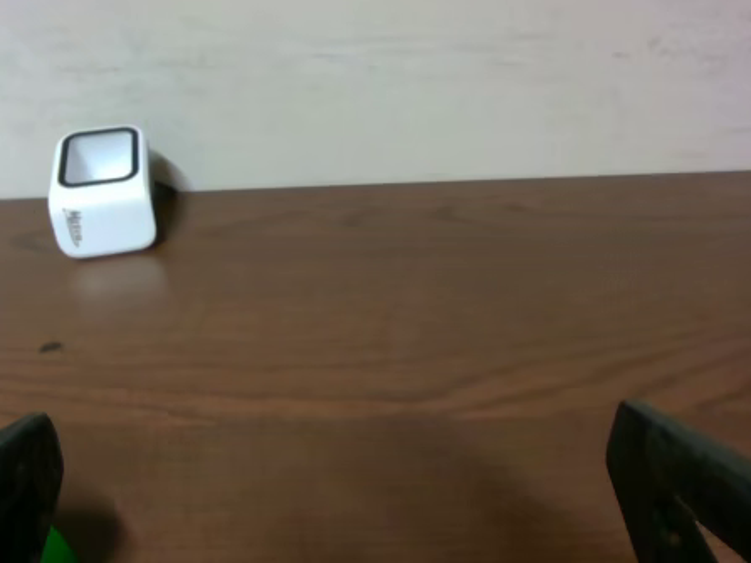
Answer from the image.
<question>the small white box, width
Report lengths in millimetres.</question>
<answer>I'd put it at 86 mm.</answer>
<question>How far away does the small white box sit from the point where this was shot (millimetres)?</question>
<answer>Looks like 471 mm.</answer>
